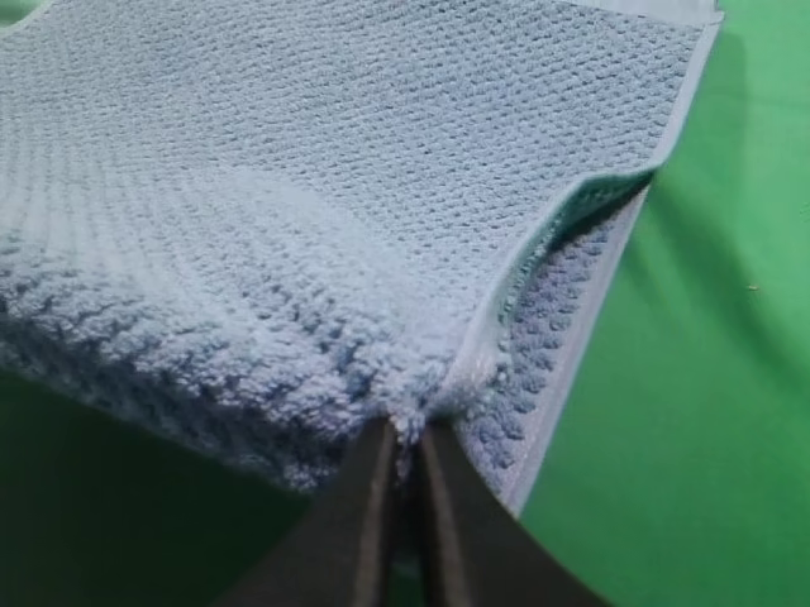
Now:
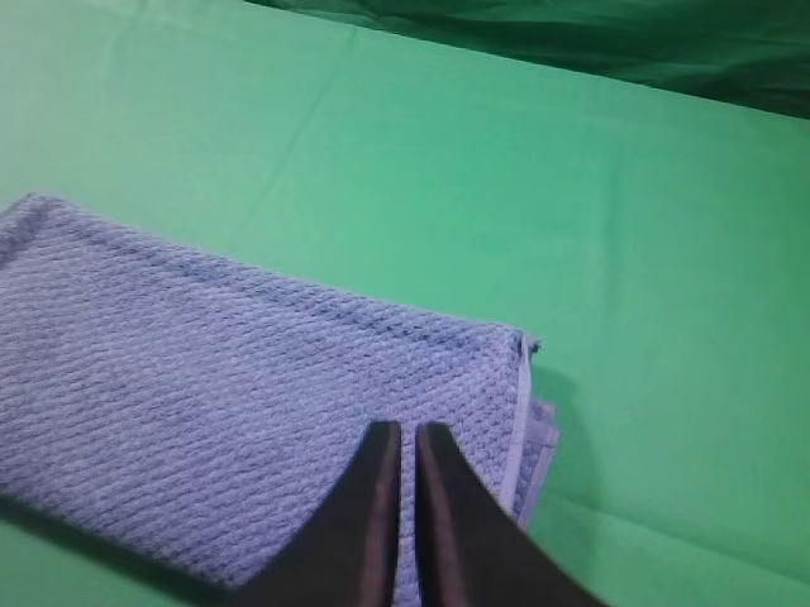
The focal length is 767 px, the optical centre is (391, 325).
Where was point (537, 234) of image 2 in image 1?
out of view
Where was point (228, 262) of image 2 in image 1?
out of view
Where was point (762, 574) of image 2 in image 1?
out of view
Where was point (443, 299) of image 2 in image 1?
out of view
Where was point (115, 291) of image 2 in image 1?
out of view
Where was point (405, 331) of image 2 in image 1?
out of view
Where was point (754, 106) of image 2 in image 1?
out of view
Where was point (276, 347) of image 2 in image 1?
out of view
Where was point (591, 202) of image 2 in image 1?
out of view
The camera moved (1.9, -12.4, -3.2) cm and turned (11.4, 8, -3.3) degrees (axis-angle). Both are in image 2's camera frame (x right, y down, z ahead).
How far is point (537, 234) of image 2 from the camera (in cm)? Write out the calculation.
Match in image 1: out of view, so can't triangulate
Depth ≈ 55.8 cm
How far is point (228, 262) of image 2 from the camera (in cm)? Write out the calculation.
Match in image 1: out of view, so can't triangulate
Depth ≈ 52.8 cm
